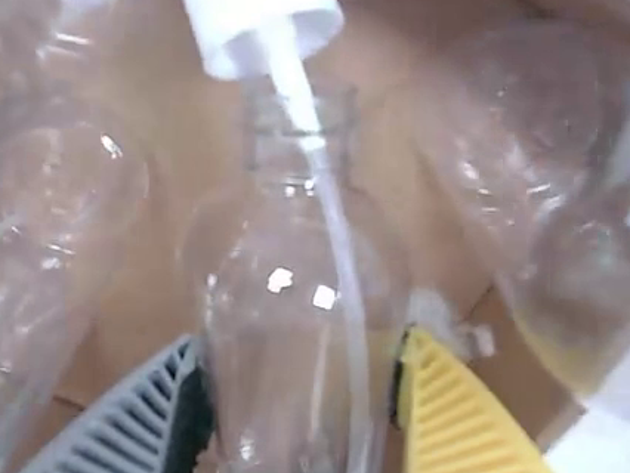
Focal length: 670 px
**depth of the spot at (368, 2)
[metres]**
0.146m

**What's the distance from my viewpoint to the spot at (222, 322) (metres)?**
0.117m

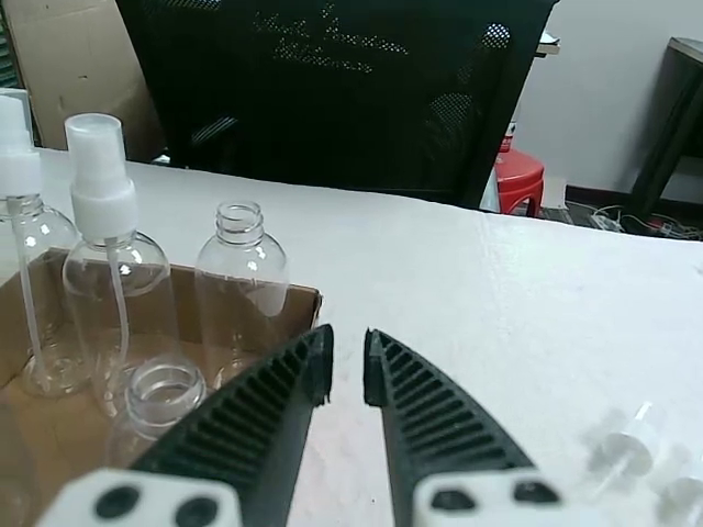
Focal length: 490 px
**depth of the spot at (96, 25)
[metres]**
1.342m

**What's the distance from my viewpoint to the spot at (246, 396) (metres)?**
0.104m

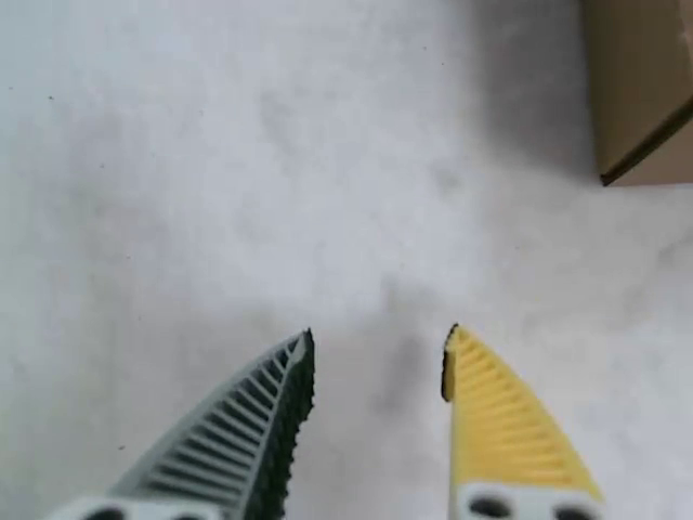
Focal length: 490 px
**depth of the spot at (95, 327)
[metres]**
0.154m

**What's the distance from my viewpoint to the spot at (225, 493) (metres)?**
0.081m

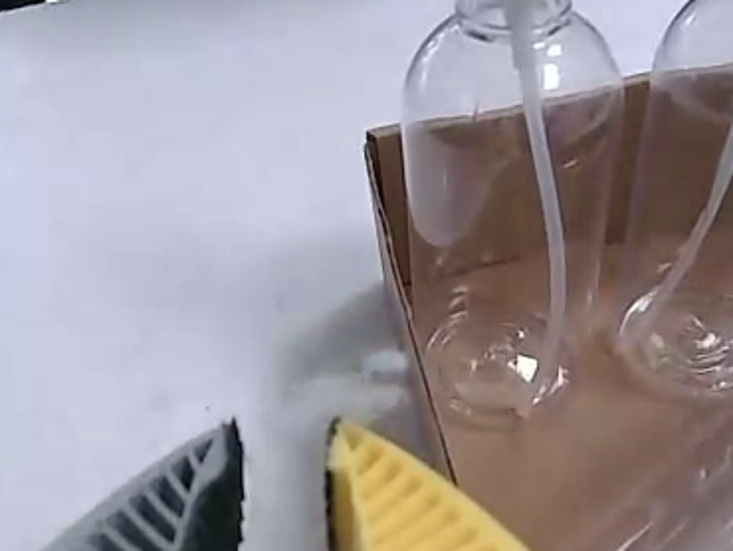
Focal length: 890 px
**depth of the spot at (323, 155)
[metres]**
0.302m

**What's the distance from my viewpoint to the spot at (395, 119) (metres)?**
0.316m

